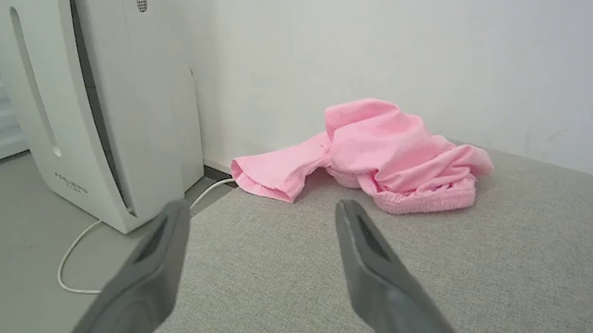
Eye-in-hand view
nearer the camera? the white appliance @ (134, 84) or the spot at pixel (502, 48) Answer: the spot at pixel (502, 48)
Would the spot at pixel (56, 309) be farther from the viewpoint than the spot at pixel (503, 71)? Reply YES or NO. Answer: YES
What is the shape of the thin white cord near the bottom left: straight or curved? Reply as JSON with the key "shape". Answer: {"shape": "curved"}
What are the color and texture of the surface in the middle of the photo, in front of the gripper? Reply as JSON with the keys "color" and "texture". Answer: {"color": "grey", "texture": "woven fabric"}
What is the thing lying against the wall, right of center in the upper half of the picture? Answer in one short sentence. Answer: It is a crumpled pink piece of fabric that looks like a garment.
